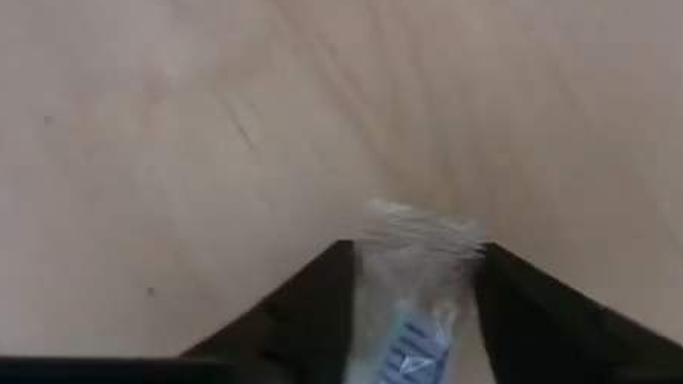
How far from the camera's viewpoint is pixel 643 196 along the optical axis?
105mm

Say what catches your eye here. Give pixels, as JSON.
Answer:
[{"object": "clear-wrapped toothbrush", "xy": [400, 354]}]

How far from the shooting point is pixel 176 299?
115mm

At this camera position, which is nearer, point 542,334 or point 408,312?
point 542,334

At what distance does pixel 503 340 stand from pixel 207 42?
0.090 meters

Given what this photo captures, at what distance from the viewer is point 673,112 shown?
10.4 centimetres

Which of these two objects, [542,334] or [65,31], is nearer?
[542,334]

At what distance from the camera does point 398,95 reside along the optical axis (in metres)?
0.111

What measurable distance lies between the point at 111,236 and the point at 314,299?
64 mm

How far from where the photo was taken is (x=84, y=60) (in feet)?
0.388

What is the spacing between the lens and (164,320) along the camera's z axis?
0.379 feet

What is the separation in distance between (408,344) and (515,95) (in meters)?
0.059

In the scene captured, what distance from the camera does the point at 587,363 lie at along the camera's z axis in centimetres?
6.0

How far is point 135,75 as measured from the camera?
0.384ft

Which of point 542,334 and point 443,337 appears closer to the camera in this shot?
point 542,334

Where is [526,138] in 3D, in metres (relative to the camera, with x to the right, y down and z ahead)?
(0.041, -0.012, 0.107)

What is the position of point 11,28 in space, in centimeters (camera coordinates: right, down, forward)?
(-7.9, -3.9, 12.0)

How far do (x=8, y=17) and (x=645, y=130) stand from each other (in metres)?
0.150
